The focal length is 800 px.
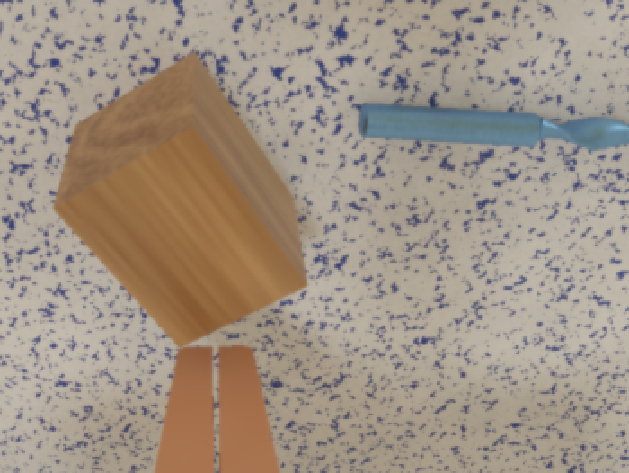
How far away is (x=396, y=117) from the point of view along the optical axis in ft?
0.53

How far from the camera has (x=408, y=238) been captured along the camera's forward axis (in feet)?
0.61

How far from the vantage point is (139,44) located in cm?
15.2

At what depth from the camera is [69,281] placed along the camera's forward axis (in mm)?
182

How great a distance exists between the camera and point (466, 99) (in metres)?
0.17

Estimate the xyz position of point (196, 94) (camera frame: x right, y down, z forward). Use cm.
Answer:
(-2.1, -2.5, 14.1)

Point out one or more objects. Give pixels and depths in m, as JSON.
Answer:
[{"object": "block", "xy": [182, 204], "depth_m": 0.137}]

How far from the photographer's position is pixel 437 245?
18.8cm

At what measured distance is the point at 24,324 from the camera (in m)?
0.19

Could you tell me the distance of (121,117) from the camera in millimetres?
149
